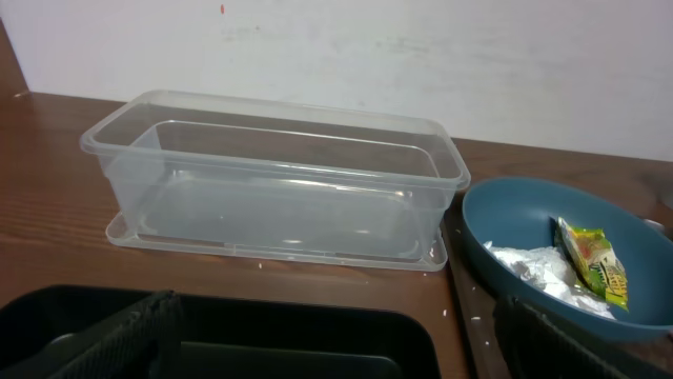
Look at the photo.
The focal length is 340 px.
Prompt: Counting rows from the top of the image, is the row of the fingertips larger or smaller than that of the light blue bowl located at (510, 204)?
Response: larger

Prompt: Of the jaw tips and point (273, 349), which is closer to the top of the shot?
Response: the jaw tips

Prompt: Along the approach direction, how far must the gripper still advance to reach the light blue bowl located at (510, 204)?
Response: 28.7 centimetres

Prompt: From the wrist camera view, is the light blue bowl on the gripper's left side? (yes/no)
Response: no

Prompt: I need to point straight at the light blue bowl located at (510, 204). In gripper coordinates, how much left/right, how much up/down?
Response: 20.5 centimetres right; 12.2 centimetres down

